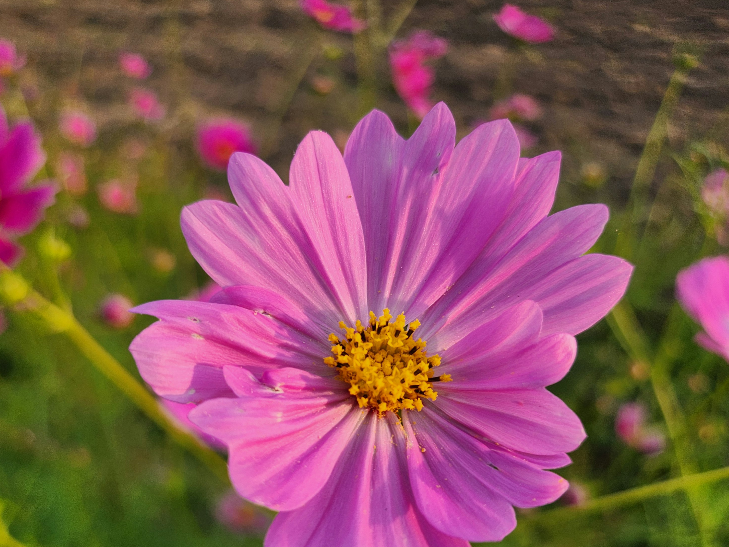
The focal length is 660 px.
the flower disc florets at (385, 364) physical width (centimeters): 1.7
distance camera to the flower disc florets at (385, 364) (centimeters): 9.4
